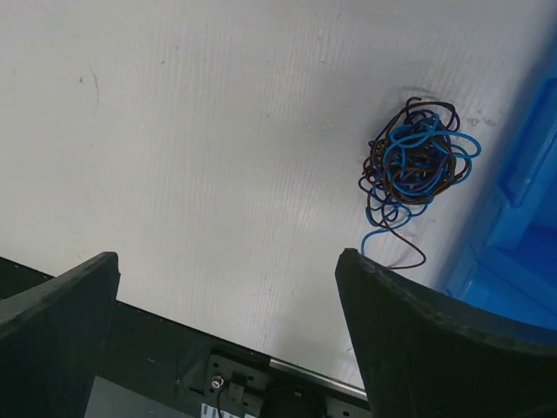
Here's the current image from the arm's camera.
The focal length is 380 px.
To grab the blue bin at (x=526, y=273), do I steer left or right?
right
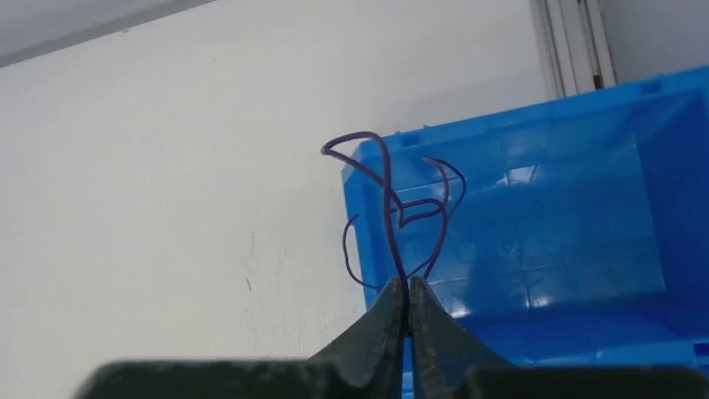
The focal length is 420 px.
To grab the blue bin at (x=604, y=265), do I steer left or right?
right
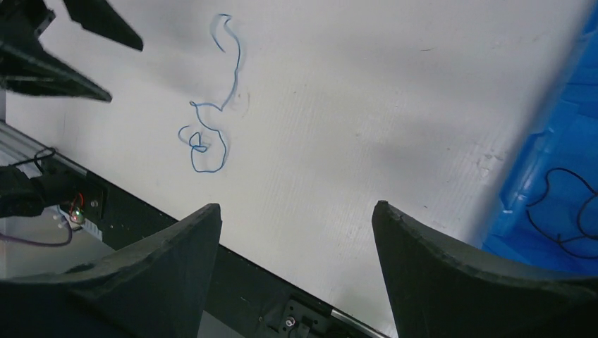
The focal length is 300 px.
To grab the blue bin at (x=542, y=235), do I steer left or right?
right
